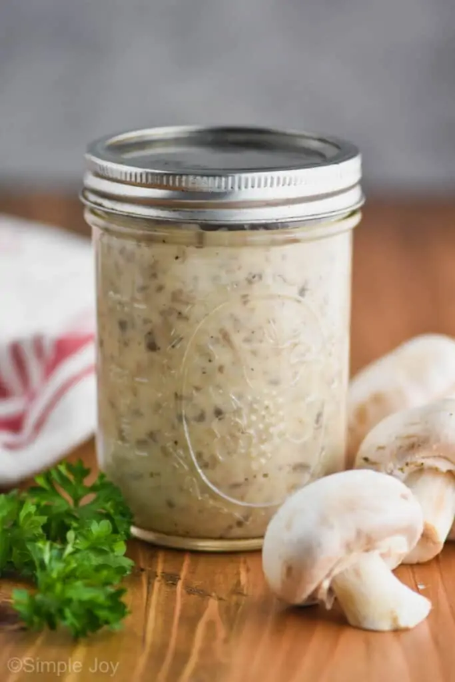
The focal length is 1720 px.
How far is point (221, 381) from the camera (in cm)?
44.0
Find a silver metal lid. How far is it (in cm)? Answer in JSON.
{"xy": [223, 175], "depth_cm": 42.4}
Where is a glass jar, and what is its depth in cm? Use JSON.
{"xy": [219, 322], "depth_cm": 43.6}
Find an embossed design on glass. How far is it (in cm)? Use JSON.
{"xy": [255, 395], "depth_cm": 44.2}
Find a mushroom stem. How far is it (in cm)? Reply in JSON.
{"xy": [377, 597], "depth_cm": 41.0}
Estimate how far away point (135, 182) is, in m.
0.43
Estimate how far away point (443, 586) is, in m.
0.44
